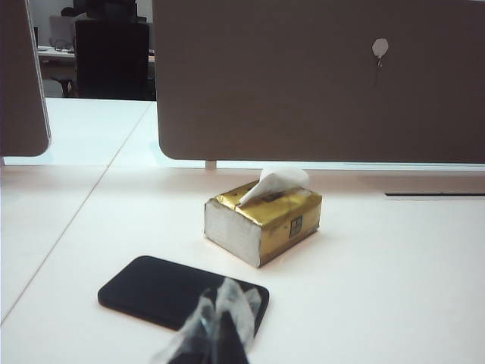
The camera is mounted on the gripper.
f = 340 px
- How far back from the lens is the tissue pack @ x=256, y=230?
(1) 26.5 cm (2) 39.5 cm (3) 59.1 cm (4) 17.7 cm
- 2
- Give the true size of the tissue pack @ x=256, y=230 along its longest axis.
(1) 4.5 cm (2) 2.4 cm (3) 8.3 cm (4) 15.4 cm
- 4
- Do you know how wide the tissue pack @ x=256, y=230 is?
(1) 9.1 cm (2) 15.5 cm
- 1
